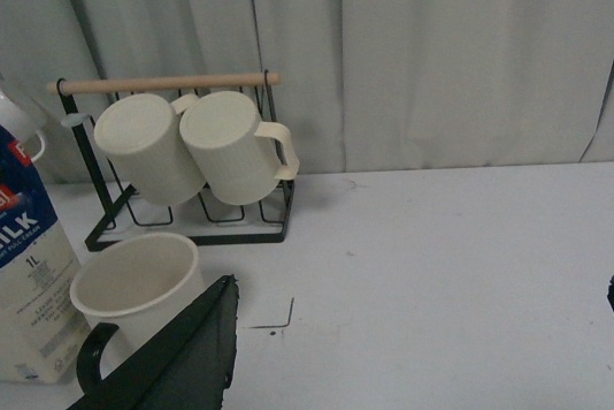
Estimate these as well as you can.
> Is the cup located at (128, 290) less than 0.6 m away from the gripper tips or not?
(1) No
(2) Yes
2
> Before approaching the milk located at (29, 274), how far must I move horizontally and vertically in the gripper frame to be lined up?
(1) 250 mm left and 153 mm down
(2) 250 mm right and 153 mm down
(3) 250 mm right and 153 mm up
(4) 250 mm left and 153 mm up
1
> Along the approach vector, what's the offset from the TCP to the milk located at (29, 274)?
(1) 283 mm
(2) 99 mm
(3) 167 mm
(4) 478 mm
3
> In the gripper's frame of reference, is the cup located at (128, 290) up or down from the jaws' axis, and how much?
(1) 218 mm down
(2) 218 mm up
1
